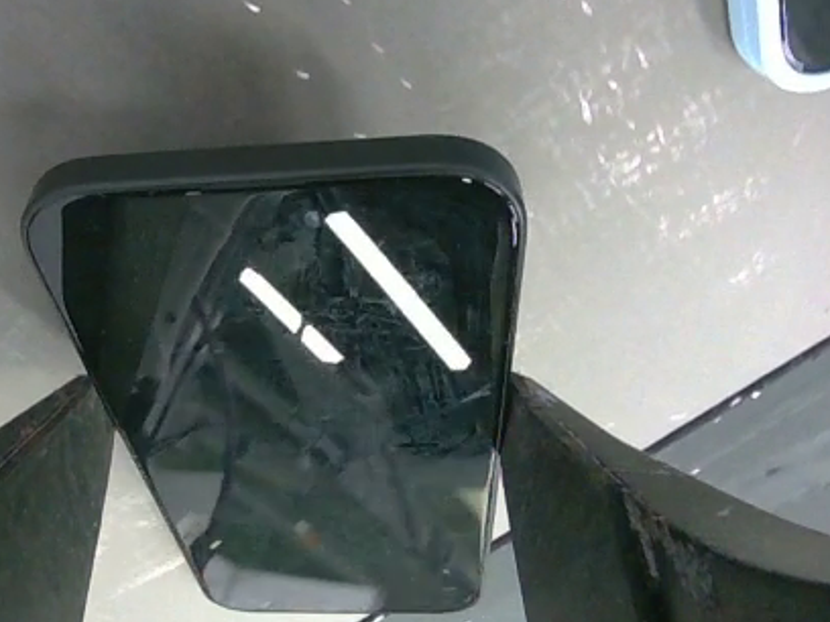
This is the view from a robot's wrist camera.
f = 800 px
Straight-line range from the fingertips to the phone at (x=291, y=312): 3.2 centimetres.
